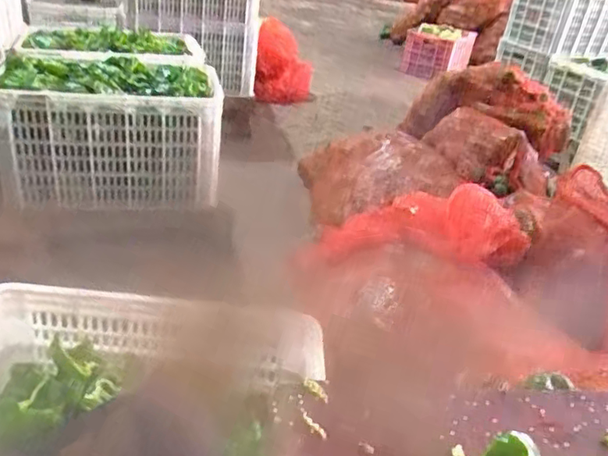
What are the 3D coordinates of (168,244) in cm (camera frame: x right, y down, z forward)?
(-33.8, 4.2, 134.9)

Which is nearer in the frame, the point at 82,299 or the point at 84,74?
the point at 82,299

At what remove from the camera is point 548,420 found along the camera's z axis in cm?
62.8

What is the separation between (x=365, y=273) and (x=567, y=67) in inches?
60.13

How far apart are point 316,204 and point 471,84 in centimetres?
67.9

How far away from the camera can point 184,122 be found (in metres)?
1.224

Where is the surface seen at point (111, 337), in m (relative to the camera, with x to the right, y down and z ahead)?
(-0.312, 0.178, 0.868)

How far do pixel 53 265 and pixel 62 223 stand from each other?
0.336 ft

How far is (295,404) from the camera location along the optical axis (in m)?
0.593

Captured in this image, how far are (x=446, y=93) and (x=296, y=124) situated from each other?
1.988 ft

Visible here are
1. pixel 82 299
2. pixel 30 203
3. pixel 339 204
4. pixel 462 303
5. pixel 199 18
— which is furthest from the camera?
pixel 199 18

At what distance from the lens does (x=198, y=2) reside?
187.9 cm

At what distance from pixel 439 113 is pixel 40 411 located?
177.3cm

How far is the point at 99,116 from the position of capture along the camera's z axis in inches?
45.67

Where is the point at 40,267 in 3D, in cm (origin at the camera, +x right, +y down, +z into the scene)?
(-61.8, 9.2, 125.3)

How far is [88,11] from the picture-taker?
1.970 meters

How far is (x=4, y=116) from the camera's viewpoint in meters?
1.134

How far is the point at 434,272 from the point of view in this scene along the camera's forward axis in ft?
3.560

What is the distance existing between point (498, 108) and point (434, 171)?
378mm

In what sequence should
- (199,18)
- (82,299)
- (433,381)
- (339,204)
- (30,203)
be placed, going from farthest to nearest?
(199,18) > (339,204) > (30,203) > (82,299) > (433,381)

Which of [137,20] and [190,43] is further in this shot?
[137,20]

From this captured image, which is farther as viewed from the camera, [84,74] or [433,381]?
[84,74]

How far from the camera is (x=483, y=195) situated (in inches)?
44.68
